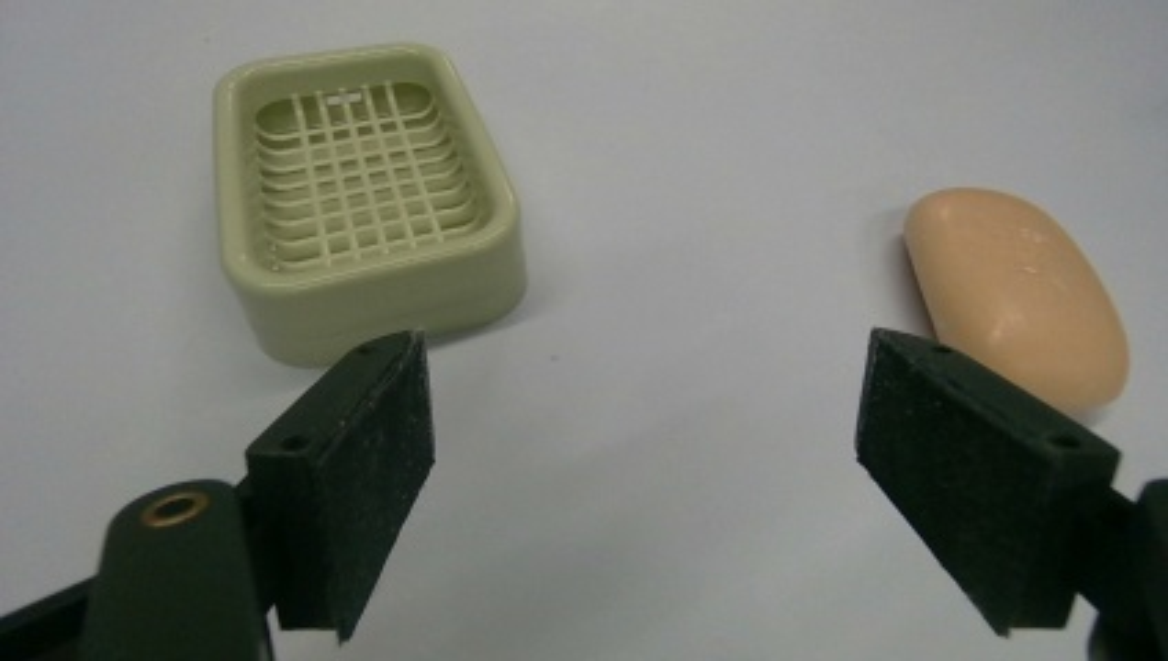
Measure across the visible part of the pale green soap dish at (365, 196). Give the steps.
Actual size ≈ 8.4 cm
Edge pixels: (219, 221), (509, 186)
Size in pixels = √((509 − 219)² + (221 − 186)²) = 292 px
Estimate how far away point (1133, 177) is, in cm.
26.2
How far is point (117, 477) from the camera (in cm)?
15.6
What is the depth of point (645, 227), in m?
0.224
